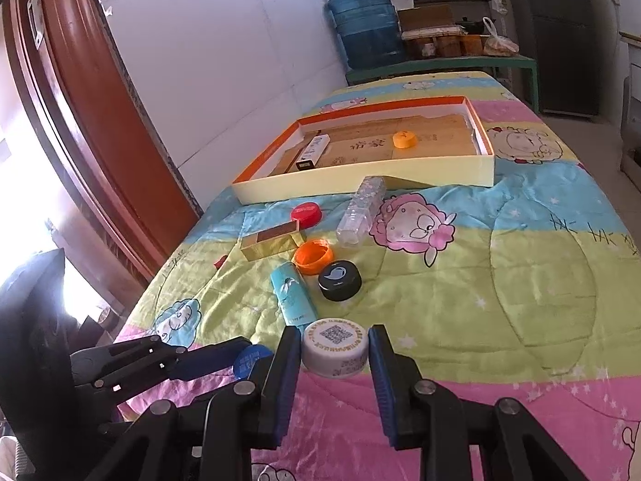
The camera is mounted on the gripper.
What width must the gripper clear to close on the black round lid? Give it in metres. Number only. 0.029
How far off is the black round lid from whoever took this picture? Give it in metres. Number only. 0.194
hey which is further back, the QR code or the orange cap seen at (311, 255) orange cap
